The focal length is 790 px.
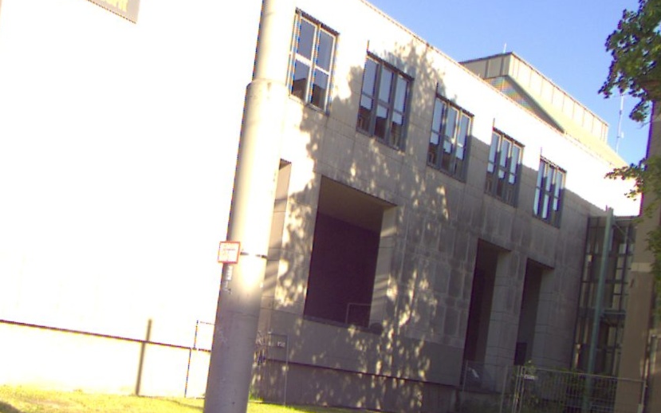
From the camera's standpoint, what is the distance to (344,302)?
30983 millimetres

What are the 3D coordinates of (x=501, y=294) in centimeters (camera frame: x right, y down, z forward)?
(642, 332, 3194)

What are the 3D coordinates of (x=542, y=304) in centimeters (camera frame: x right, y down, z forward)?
(863, 406, 3501)

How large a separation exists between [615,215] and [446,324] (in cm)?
1480

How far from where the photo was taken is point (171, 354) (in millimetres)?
18618

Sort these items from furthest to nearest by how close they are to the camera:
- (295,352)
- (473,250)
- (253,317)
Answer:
(473,250) → (295,352) → (253,317)

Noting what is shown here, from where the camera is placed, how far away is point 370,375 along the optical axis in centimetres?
2485

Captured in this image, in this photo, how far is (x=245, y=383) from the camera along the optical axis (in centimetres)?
709

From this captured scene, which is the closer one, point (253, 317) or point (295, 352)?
point (253, 317)

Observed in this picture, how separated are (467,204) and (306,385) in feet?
32.4

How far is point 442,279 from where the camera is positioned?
28130 millimetres

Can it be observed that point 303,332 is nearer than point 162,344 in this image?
No

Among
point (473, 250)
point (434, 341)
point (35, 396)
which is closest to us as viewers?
point (35, 396)

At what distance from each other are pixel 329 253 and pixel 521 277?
7.78 m

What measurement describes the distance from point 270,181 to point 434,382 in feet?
70.8

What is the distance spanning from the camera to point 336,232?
30.7 metres

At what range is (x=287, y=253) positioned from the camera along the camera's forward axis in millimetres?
21936

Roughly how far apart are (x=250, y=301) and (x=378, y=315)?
18.7m

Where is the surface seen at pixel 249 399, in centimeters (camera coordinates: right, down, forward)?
(-73, 169, 712)

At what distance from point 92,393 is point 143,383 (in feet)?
4.86

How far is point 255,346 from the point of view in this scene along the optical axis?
7.23 m

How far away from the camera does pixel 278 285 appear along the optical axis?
21.5 metres

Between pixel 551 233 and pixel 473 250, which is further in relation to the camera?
pixel 551 233
